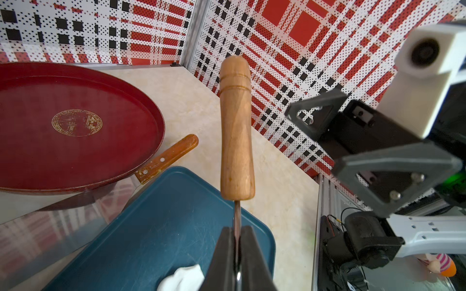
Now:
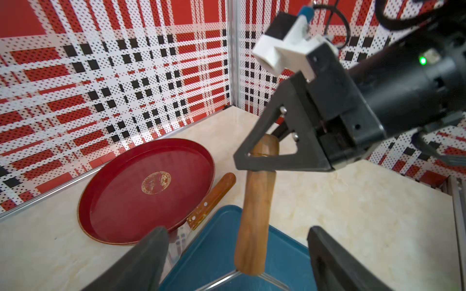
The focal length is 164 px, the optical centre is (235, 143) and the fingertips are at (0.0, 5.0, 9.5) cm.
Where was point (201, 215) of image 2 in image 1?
[155, 170]
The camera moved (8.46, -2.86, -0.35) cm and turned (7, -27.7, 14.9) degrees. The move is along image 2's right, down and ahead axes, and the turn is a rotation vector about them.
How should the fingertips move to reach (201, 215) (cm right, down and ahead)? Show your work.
Same point in image 1: (155, 170)
Lens distortion: small
Corrected for the turn = (155, 170) rotated by (-7, 27.7, -14.9) degrees = (249, 196)
Parallax in x = 249 − 201 = 48 px
Pixels from centre = 249 − 235 = 14 px
Depth = (focal length × move right − pixels from centre × move ahead) ÷ parallax = (164 × 8.46 − 14 × (-0.35)) ÷ 48 = (1387.44 − (-4.9)) ÷ 48 = 1392.34 ÷ 48 = 29.0 cm
Right of the camera ≈ -6.0 cm
Down from the camera ≈ 12.0 cm
Offset = (right, down, depth) − fingertips = (-6.0, 12.0, 29.0) − (0.0, 5.0, 9.5) = (-6.0, 7.0, 19.5) cm
Between the fingers? no
